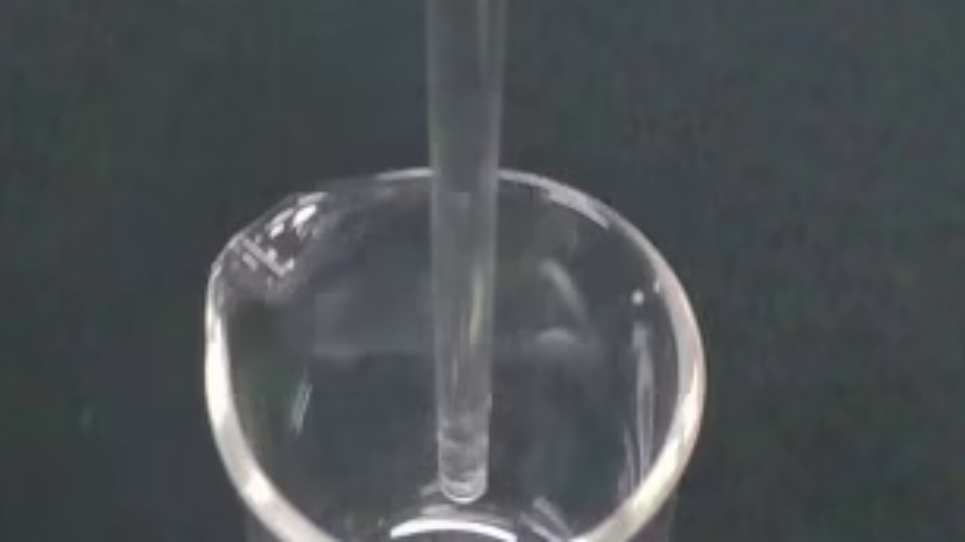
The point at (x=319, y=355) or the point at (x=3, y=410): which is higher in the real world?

The point at (x=319, y=355)

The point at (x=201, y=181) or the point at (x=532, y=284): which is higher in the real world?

The point at (x=532, y=284)

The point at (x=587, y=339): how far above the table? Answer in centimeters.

7.8 cm

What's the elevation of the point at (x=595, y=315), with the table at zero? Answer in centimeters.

8.4 cm

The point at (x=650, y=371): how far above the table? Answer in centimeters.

8.8 cm

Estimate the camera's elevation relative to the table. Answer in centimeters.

31.9 cm

